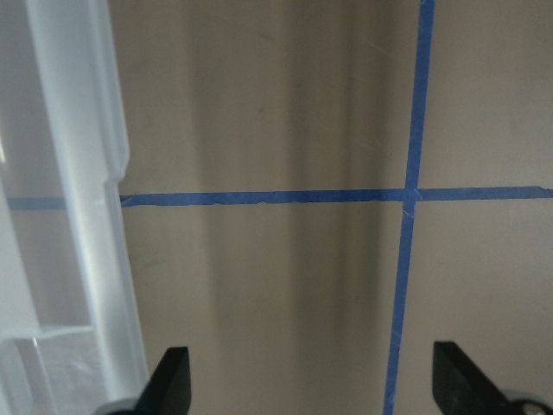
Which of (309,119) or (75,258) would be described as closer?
(309,119)

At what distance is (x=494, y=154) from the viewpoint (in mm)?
304

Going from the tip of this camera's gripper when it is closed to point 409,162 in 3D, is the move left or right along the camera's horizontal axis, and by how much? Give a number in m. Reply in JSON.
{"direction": "right", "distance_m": 0.087}

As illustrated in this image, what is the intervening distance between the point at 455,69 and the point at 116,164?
9.98 inches

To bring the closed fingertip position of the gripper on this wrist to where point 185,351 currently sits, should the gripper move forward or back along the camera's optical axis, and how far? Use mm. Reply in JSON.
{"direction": "back", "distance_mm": 20}

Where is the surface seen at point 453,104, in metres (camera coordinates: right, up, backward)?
(0.126, 0.075, -0.290)

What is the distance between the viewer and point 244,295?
337 mm

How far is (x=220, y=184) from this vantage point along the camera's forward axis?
0.305 metres

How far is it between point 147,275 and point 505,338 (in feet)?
1.047

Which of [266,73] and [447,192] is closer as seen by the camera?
[266,73]

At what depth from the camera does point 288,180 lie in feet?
1.002

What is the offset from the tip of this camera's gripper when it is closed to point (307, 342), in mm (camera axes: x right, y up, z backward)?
(14, -62, -196)

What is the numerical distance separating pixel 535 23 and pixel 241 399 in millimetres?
385

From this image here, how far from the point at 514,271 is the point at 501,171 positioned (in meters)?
0.091

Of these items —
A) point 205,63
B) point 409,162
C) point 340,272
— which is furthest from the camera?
point 340,272

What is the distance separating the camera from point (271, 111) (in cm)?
28.8

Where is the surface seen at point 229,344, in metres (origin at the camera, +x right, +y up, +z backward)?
(-0.043, -0.120, -0.354)

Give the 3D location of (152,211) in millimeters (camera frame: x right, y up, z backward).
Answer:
(-97, -3, -310)

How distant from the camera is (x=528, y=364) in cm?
37.2

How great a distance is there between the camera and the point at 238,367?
0.362 m

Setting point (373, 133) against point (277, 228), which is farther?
point (277, 228)

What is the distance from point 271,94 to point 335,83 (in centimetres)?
4.6

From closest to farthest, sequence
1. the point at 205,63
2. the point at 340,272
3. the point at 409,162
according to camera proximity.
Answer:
1. the point at 205,63
2. the point at 409,162
3. the point at 340,272

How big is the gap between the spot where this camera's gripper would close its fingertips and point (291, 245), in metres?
0.166

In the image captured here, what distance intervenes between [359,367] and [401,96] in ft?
0.786

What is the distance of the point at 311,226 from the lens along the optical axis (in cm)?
31.9

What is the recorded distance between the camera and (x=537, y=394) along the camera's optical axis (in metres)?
0.385
